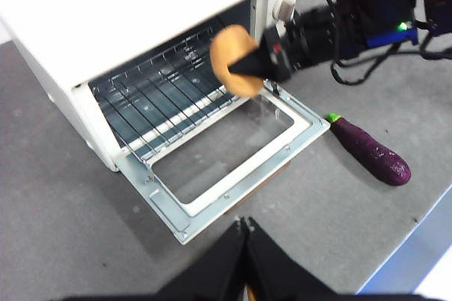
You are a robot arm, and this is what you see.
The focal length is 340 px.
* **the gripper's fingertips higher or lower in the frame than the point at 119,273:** higher
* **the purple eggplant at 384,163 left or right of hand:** right
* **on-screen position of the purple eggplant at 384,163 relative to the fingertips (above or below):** above
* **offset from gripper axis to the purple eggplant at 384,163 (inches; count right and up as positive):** (8.1, -4.4)
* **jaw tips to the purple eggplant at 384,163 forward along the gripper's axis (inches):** 14.6
